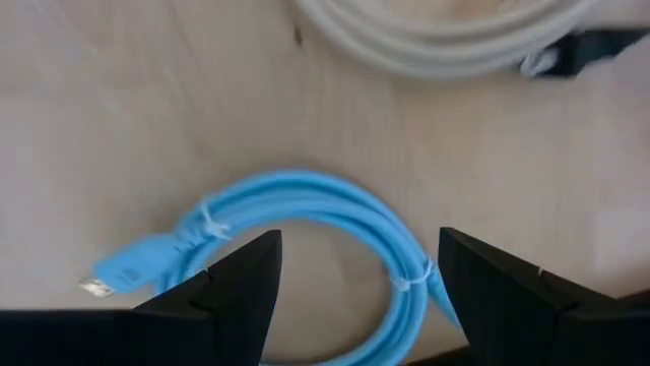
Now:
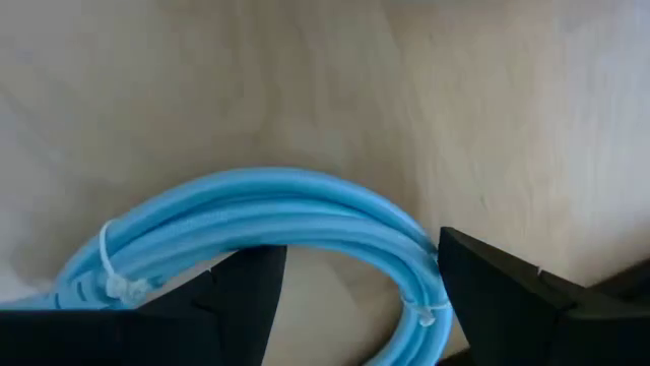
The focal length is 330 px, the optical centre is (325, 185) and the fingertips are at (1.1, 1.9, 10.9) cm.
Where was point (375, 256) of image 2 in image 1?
[369, 236]
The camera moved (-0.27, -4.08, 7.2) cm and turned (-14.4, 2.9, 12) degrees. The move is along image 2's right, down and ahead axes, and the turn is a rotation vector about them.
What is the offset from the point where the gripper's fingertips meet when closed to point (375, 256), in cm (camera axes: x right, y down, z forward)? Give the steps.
In image 1: (369, 236)
Lens distortion: small
Corrected for the turn = (369, 236) rotated by (14.4, -2.9, -12) degrees = (353, 145)
Disparity in y = 145 - 256 = -111 px
Pixels from centre = 145 - 185 = -40 px
Depth = (focal length × move down - pixels from centre × move ahead) / disparity = (330 × (-4.08) - (-40) × 7.2) / (-111) = (-1346.4 - (-288)) / (-111) = -1058.4 / (-111) = 9.5 cm
Right of the camera = (x - centre x) × depth / focal length = (375 - 325) × 9.5 / 330 = 1.4 cm
Down from the camera = (y - centre y) × depth / focal length = (256 - 185) × 9.5 / 330 = 2.0 cm
Offset = (right, down, depth) - fingertips = (1.4, 2.0, 9.5) - (1.1, 1.9, 10.9) = (0.3, 0.1, -1.4) cm
Between the fingers? yes
